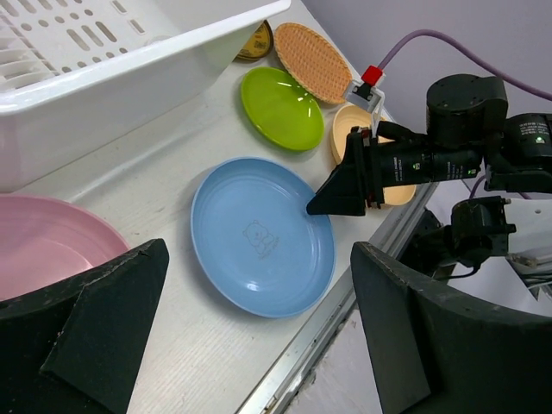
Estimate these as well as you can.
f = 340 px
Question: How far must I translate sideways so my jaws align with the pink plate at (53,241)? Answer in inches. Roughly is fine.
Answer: 8 inches left, approximately.

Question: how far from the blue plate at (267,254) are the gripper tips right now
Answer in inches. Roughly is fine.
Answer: Distance is 11 inches.

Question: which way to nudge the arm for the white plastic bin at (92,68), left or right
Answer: Pretty sure it's left.

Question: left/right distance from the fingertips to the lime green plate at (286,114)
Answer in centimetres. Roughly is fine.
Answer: It comes to 3 centimetres right.

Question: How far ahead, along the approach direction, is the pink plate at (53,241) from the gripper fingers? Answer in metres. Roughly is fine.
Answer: 0.09 metres forward.

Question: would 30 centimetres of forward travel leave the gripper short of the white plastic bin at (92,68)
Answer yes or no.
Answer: No

